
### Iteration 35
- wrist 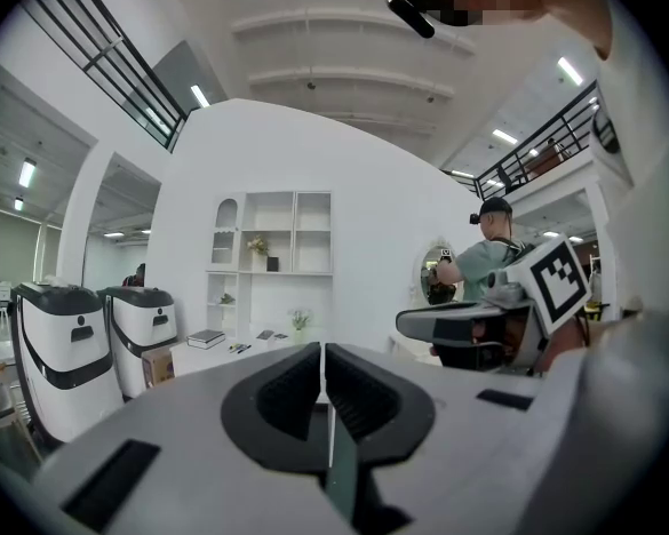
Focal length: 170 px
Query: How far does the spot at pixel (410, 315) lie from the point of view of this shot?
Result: Roughly 0.17 m.
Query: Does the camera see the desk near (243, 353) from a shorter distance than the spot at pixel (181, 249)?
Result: Yes.

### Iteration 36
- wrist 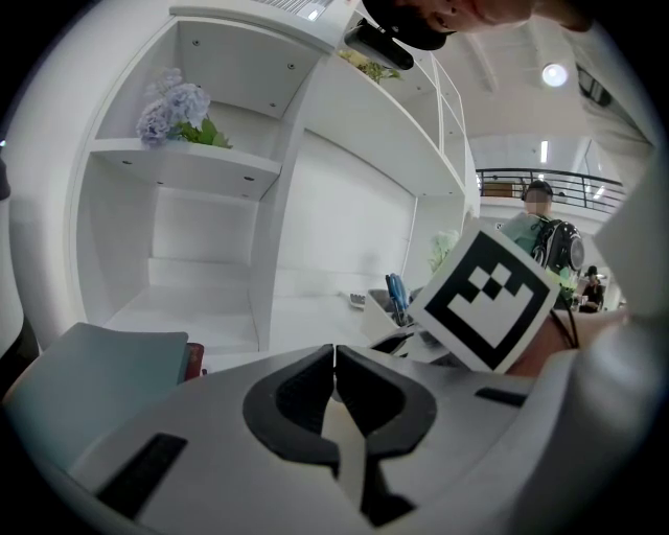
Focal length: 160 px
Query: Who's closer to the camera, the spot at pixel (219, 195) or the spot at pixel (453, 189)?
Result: The spot at pixel (219, 195).
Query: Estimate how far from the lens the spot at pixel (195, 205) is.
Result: Roughly 0.29 m.
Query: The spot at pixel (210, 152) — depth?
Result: Roughly 0.12 m.
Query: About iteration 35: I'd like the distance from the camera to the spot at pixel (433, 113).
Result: Roughly 2.45 m.
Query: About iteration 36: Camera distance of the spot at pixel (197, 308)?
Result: Roughly 0.24 m.
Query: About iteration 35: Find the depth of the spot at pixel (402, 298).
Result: Roughly 1.47 m.
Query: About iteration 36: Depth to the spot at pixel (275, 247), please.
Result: Roughly 0.19 m.
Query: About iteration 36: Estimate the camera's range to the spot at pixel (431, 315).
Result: Roughly 0.07 m.
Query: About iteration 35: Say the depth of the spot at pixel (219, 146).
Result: Roughly 1.48 m.
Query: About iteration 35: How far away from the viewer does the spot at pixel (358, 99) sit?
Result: Roughly 2.34 m.
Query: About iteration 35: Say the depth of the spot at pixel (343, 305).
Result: Roughly 1.41 m.
